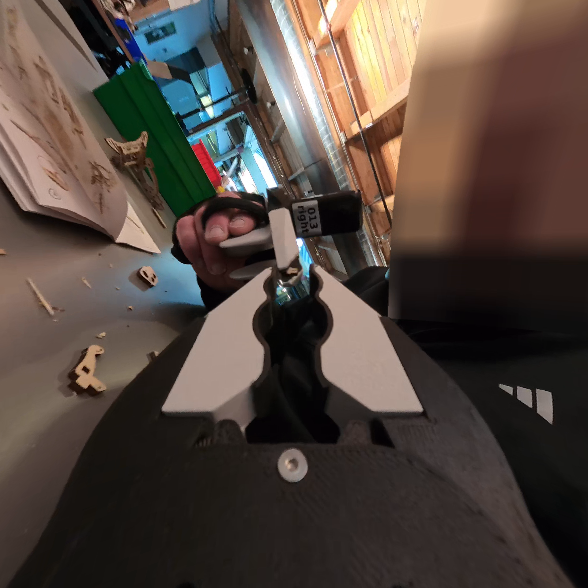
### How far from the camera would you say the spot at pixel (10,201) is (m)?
0.133

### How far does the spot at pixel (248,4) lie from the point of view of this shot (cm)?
353.2

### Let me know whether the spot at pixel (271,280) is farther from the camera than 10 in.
nope

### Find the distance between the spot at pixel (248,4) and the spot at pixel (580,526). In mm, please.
5519

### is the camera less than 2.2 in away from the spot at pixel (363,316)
nope

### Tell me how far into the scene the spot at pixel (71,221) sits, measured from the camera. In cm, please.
17.6

